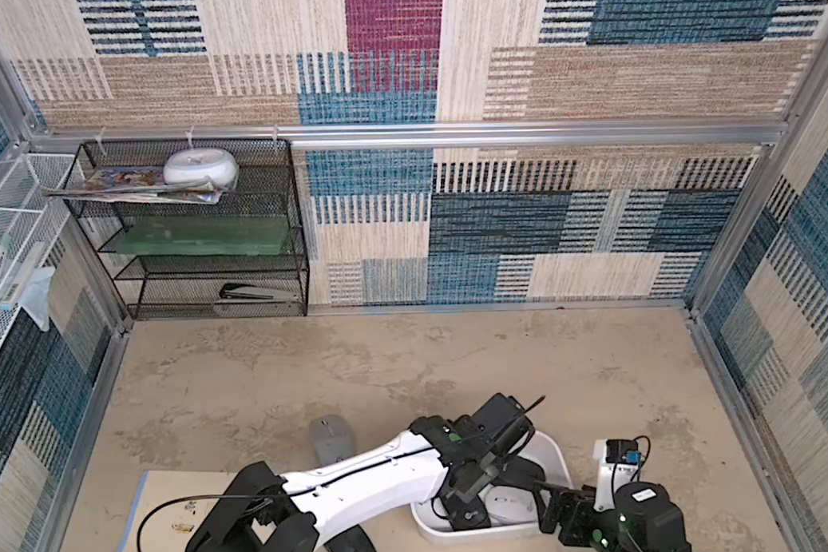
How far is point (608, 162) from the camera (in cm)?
102.9
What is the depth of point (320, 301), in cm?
124.8
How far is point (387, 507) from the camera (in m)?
0.592
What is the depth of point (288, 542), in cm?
48.9
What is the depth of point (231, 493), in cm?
53.0
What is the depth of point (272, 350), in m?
1.172
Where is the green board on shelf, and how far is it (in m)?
(200, 236), 0.986 m
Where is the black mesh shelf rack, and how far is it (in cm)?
(211, 226), 109.2 cm
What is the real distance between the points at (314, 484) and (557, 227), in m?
0.798
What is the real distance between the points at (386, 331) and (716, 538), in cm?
66.2
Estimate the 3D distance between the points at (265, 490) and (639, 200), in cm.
89.6
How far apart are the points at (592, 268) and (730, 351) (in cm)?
30.5
